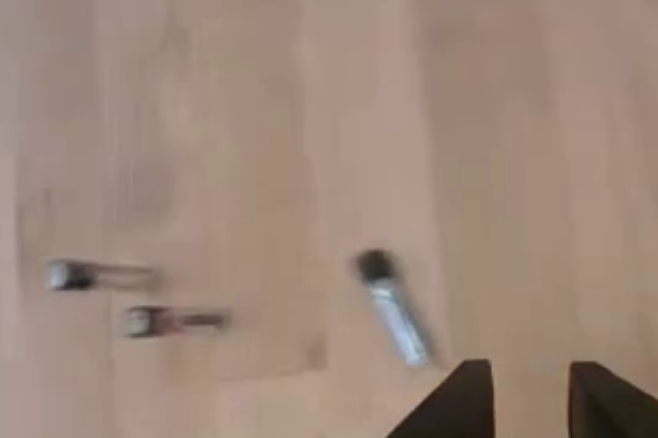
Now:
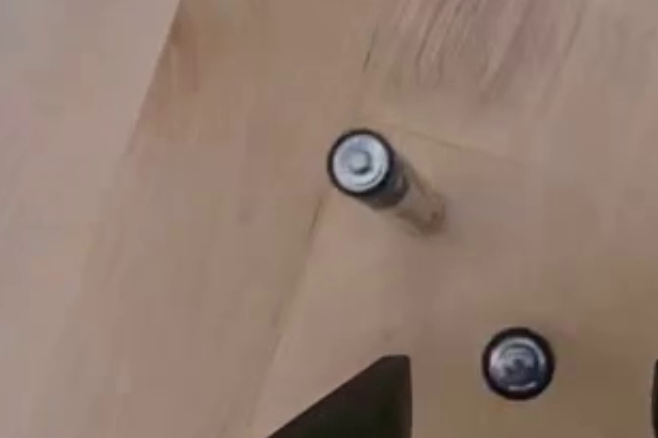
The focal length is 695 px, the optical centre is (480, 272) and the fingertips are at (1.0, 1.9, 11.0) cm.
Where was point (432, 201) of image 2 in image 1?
[138, 274]
